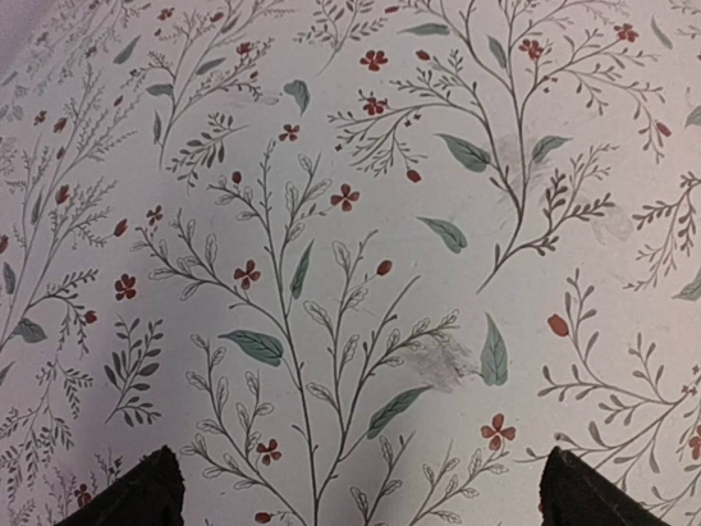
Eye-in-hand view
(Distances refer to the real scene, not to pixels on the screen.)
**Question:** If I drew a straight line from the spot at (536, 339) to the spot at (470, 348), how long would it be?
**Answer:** Around 0.030 m.

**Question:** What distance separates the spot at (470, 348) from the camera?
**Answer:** Around 0.184 m.

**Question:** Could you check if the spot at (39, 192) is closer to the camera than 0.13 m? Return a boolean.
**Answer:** False

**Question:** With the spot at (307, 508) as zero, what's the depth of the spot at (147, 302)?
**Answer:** Around 0.047 m.

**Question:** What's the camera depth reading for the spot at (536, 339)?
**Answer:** Around 0.179 m.

